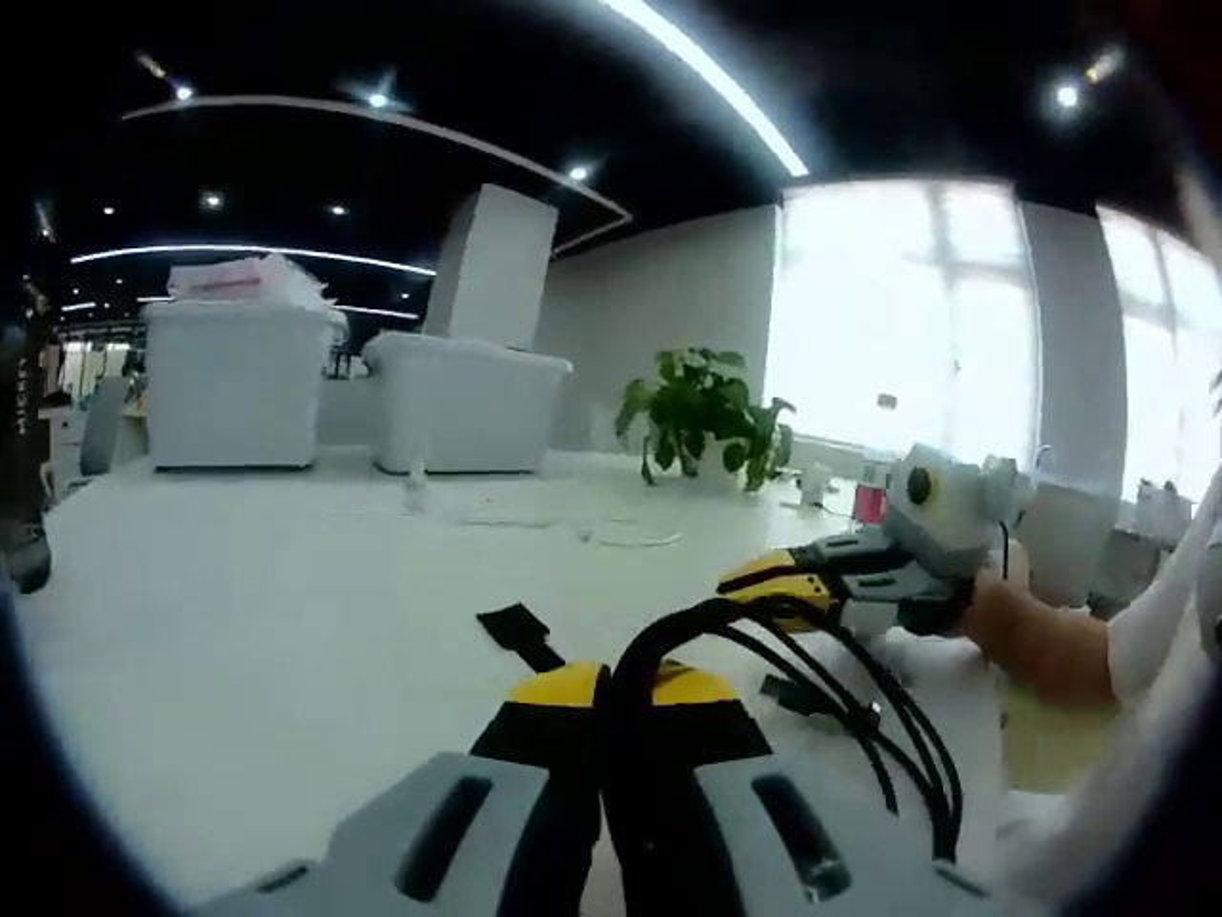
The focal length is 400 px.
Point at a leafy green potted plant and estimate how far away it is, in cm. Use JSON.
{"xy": [703, 411], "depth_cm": 83.0}
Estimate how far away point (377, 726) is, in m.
0.127
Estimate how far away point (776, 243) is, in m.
2.325
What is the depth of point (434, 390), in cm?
63.7
